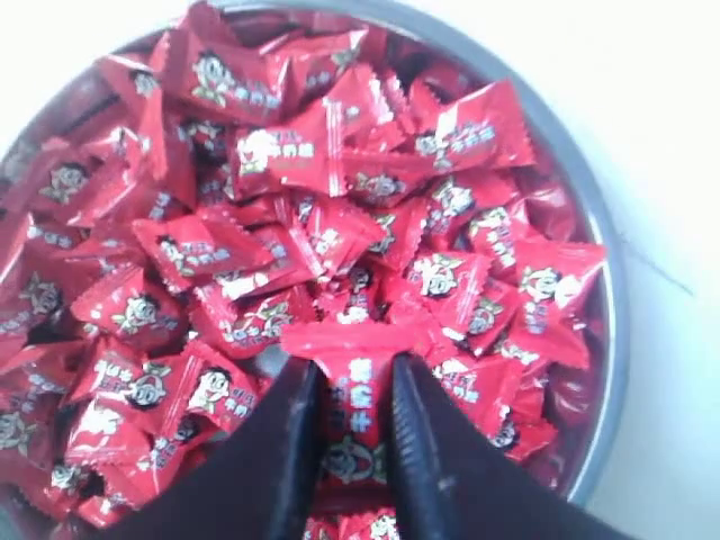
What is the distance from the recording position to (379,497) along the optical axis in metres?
0.105

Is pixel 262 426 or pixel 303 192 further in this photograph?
pixel 303 192

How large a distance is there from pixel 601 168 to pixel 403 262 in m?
0.087

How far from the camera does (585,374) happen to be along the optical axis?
204 mm

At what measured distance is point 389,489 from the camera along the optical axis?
10.5cm

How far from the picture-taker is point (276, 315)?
0.211 metres

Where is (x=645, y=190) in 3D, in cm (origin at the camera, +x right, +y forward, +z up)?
(11.4, 22.3, 2.3)

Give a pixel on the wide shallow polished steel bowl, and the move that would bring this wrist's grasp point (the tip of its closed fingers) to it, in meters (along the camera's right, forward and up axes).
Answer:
(596, 339), offset (0.085, 0.078, -0.001)

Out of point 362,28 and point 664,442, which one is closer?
point 362,28

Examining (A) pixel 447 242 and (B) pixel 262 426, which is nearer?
(B) pixel 262 426

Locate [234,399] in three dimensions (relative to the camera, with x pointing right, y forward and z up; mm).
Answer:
(-49, 219, -60)

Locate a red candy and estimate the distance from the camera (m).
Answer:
[360,343], 0.105 m

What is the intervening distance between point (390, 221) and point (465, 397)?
75 mm

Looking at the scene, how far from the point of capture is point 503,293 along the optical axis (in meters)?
0.213

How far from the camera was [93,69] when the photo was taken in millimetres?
190

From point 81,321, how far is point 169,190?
0.065m

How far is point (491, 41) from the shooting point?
215 mm

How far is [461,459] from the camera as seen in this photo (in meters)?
0.077

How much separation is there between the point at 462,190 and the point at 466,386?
0.248ft
